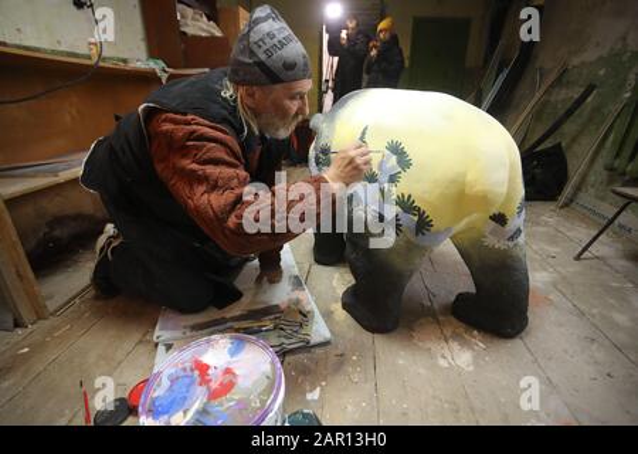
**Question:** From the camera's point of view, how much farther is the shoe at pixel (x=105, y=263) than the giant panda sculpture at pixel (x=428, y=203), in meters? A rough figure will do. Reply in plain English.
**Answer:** It's 0.5 m deeper.

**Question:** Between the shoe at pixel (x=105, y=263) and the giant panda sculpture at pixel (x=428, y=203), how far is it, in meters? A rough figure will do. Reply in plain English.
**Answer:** 1.3 m or so.

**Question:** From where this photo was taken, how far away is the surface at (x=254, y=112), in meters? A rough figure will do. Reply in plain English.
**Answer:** Roughly 1.3 m.

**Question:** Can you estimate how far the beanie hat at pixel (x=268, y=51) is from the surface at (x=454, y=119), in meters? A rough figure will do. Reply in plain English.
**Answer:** Roughly 0.6 m.

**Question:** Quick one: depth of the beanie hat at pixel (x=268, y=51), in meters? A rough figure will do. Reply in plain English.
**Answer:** The camera is 1.2 m from the beanie hat at pixel (x=268, y=51).

